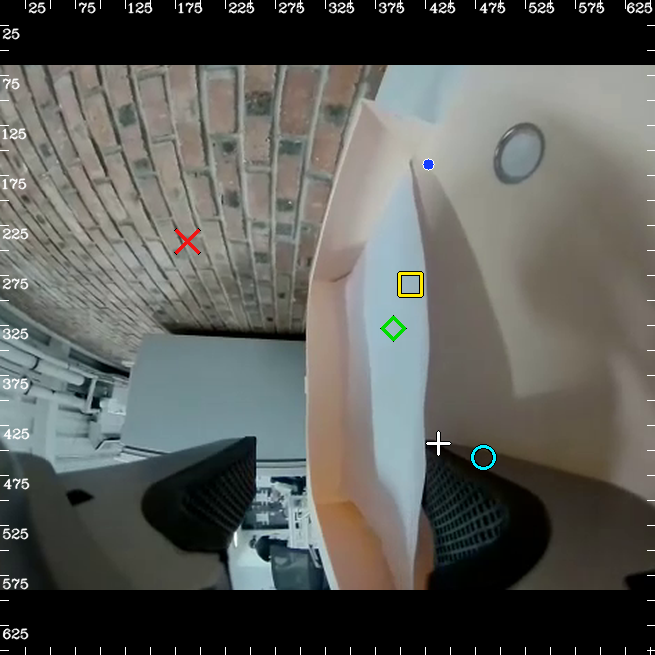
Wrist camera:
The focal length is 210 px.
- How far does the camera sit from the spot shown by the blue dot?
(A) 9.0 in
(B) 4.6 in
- B
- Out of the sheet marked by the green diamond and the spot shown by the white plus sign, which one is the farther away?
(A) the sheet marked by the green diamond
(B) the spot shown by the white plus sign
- A
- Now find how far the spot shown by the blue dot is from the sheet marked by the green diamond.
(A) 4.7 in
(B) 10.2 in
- A
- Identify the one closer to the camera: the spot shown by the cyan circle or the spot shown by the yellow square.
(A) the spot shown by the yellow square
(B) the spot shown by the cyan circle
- B
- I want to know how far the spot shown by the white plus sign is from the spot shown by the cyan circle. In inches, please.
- 0.7 in.
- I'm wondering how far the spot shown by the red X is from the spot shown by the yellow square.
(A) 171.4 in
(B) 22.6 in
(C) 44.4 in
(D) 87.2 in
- B
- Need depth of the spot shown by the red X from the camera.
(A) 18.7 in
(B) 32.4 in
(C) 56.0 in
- A
